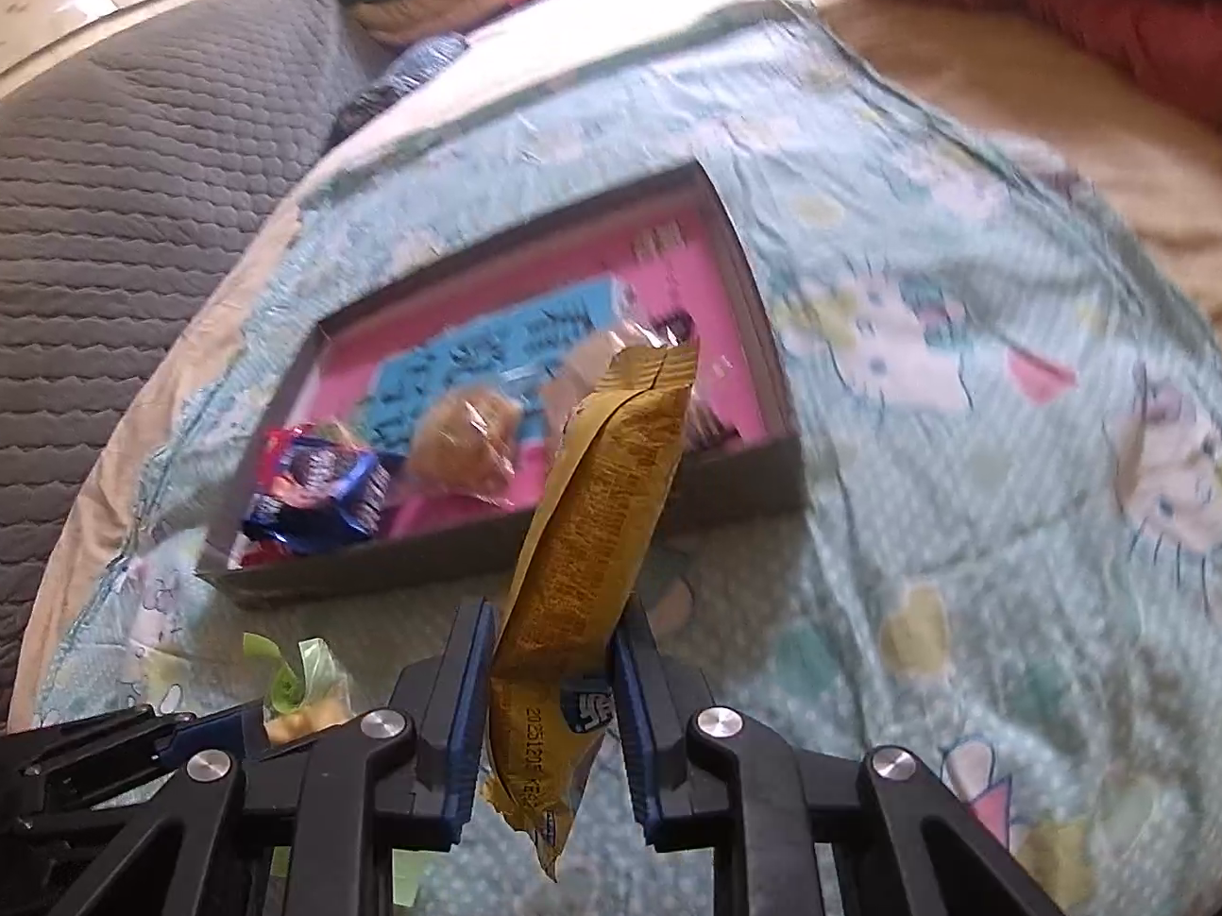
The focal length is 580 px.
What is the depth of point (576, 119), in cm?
51.0
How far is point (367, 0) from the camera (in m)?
1.342
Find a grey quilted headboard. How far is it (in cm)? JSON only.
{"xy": [211, 94], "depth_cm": 85.1}
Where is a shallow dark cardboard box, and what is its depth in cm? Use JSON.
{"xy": [730, 482], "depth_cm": 17.7}
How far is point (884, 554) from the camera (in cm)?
15.5
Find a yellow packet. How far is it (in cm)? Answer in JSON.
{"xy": [619, 448], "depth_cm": 10.6}
